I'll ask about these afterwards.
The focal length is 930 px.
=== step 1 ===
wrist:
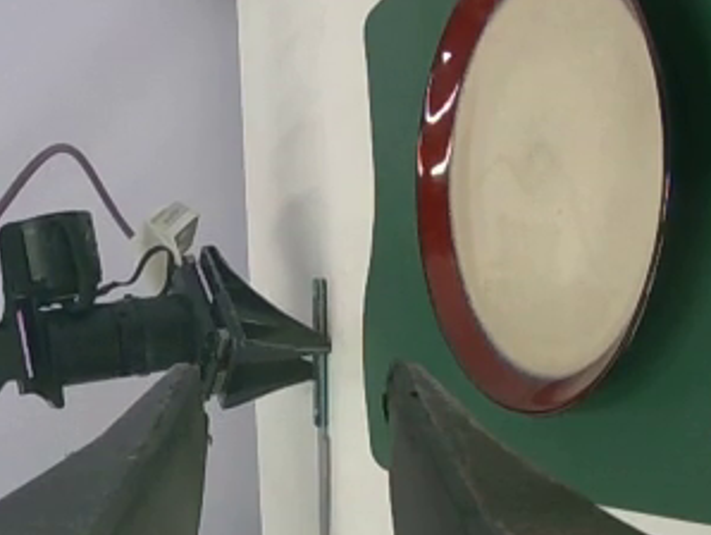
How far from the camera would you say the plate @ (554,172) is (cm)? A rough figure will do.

Around 39 cm.

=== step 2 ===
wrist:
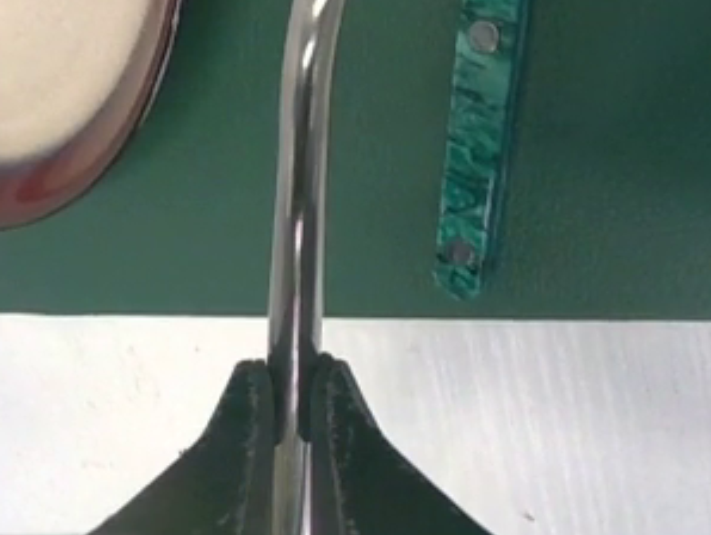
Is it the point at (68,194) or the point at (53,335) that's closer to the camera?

The point at (68,194).

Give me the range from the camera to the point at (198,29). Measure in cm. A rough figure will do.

Around 22 cm.

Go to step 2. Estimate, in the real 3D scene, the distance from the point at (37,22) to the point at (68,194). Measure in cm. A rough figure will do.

Around 4 cm.

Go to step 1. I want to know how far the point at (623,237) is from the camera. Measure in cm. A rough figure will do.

Around 35 cm.

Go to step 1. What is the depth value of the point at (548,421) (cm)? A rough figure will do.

Around 42 cm.

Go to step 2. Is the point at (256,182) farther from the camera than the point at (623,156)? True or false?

True.

